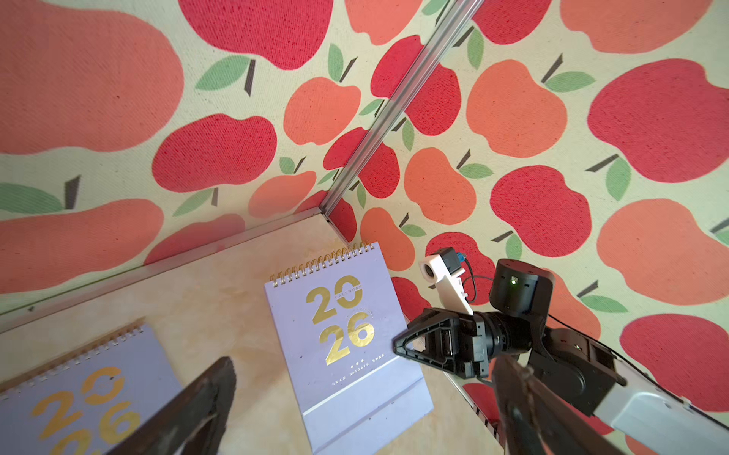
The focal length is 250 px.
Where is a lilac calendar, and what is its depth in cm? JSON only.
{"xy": [363, 395], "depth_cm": 28.5}
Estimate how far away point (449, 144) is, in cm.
57.3
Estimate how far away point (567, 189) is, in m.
0.48
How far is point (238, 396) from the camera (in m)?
0.36
